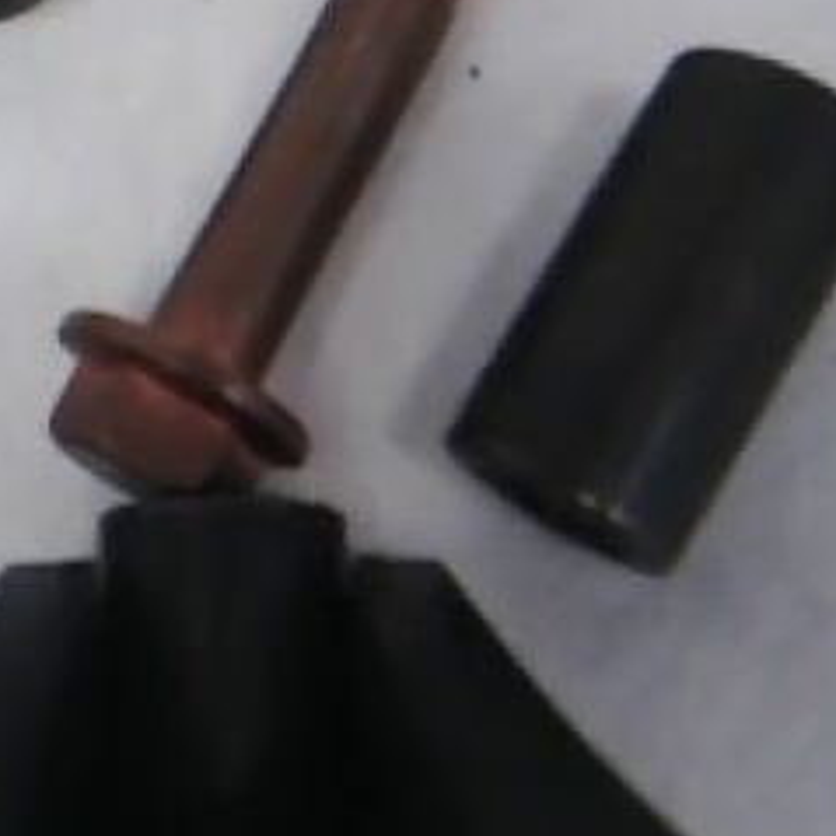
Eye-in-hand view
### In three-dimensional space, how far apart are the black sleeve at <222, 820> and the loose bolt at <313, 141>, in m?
0.047 meters

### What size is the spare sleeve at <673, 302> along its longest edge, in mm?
34 millimeters

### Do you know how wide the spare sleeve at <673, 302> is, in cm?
1.6 centimeters

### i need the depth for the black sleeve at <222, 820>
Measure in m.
0.105 meters

